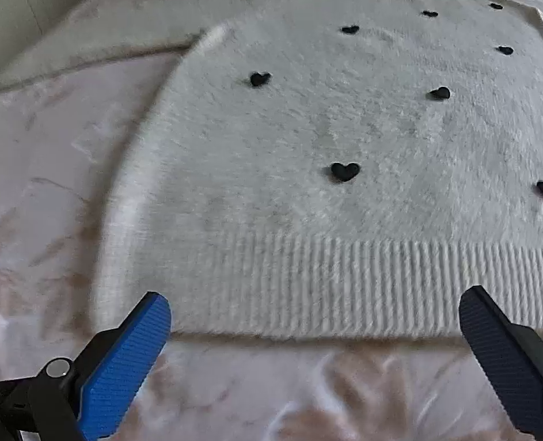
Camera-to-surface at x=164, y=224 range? ~22.9 centimetres
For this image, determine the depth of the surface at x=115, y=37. ~41.1 centimetres
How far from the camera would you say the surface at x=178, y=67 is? ~32.3 centimetres
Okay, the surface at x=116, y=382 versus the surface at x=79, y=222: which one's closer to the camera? the surface at x=116, y=382
